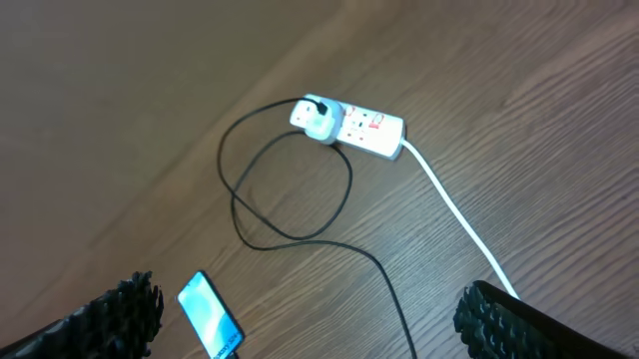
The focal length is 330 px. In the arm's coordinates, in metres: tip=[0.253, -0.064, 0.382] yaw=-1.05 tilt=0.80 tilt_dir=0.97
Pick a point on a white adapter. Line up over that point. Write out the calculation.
White adapter: at (364, 129)
Spot straight below the gripper: (434, 276)
Gap right in the image ≈ -0.087 m
Gap up in the image ≈ 0.225 m
Image right, in the arm's axes = (cos(yaw), sin(yaw)) = (cos(-1.05), sin(-1.05)) = (0.498, -0.867)
Image up, in the arm's axes = (-sin(yaw), cos(yaw)) = (0.867, 0.498)
Move = gap right * image right + gap up * image up = -0.087 * (0.498, -0.867) + 0.225 * (0.867, 0.498) = (0.152, 0.187) m
Goal = tip + move = (0.253, -0.064) + (0.152, 0.187) = (0.405, 0.123) m
Distance to move = sqrt(0.152^2 + 0.187^2) = 0.241 m
Already lined up (within 0.02 m)? 0.241 >= 0.02, so no
